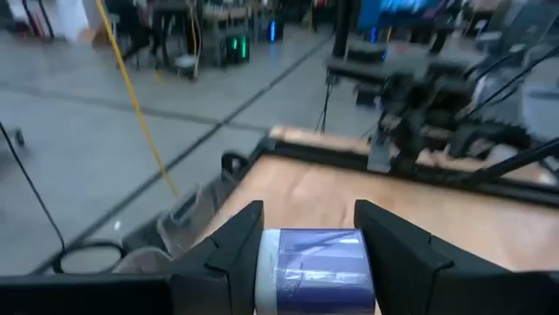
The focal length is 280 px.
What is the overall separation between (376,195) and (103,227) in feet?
5.599

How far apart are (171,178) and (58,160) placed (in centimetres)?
103.7

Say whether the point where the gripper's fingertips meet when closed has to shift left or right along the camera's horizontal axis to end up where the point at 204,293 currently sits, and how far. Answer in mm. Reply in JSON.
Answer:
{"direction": "left", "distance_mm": 24}

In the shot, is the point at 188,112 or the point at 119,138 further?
the point at 188,112

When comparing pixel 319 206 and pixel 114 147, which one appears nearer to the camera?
pixel 319 206

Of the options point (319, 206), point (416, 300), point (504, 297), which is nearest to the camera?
point (504, 297)

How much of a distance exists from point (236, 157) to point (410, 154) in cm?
41.6

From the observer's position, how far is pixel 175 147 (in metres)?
2.527

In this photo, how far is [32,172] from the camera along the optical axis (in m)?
2.149

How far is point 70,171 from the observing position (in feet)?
7.127

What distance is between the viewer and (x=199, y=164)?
2.252 m

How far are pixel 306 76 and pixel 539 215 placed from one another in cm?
399.3

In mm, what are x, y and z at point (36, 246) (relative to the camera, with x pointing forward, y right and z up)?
(1558, -1366, -474)

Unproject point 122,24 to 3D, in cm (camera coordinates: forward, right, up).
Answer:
(398.3, -226.1, 194.2)

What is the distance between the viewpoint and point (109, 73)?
14.079 ft

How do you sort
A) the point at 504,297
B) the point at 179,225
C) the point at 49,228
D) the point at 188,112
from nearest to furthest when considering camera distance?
the point at 504,297 < the point at 179,225 < the point at 49,228 < the point at 188,112

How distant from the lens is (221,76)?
14.204 feet

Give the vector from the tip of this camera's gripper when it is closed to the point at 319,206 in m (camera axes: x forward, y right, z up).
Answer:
(0.482, 0.068, -0.077)

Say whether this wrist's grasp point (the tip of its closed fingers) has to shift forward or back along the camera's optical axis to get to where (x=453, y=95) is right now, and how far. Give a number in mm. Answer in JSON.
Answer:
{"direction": "forward", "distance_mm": 347}

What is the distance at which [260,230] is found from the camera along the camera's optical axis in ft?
0.313

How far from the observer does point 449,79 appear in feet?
1.535

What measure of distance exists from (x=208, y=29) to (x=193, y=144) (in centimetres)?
269.0

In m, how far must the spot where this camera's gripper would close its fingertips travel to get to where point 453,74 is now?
0.500

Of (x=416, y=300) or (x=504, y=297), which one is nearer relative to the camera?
(x=504, y=297)

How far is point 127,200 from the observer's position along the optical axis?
1.905 meters

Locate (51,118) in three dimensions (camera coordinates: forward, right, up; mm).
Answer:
(2965, -2444, 448)

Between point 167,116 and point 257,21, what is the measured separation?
3169 millimetres
